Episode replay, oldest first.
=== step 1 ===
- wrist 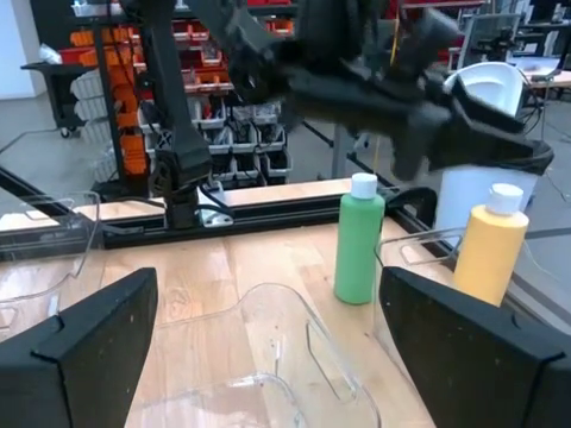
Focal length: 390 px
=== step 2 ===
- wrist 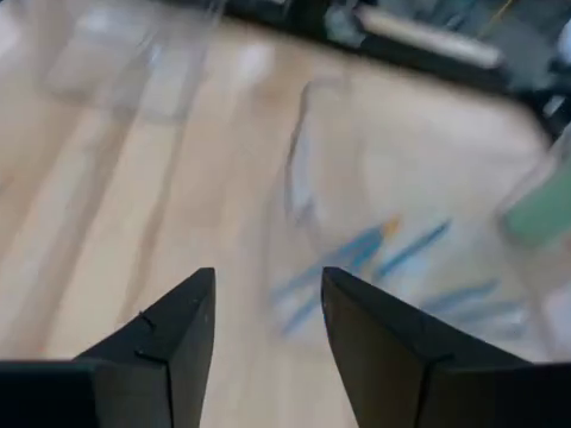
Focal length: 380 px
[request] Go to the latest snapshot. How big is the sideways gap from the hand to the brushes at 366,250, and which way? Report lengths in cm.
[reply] right by 10.6
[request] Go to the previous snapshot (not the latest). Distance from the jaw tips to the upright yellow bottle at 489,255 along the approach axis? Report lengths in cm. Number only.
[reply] 25.0
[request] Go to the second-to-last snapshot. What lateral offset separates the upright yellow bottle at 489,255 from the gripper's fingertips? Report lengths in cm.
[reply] right by 25.0
